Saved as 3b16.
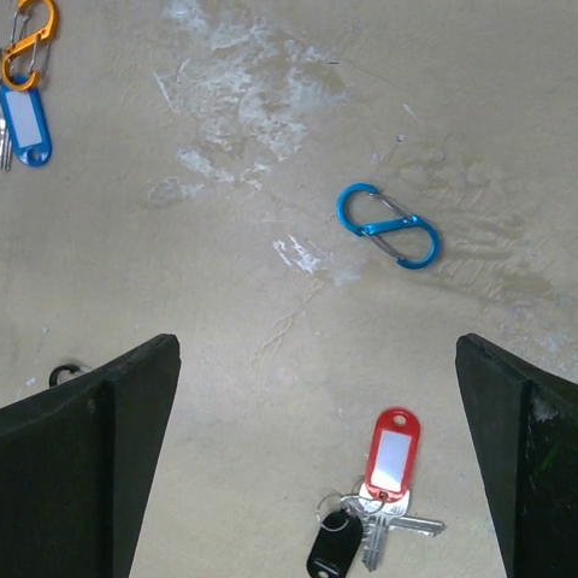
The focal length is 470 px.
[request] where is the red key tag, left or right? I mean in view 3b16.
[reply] right
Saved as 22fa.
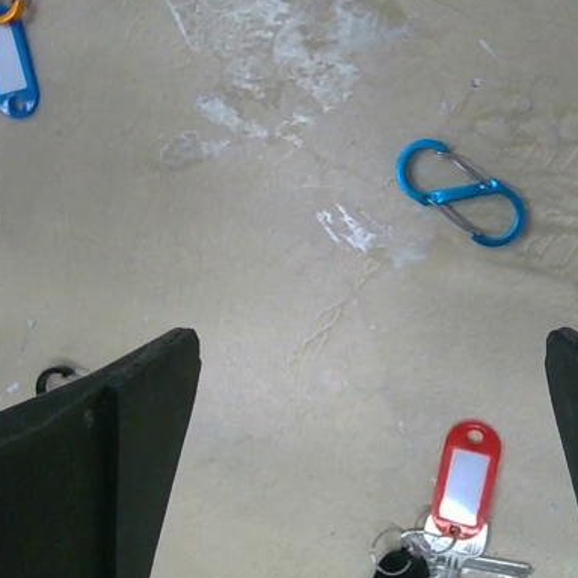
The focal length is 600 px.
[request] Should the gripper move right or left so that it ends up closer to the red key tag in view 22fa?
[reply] right
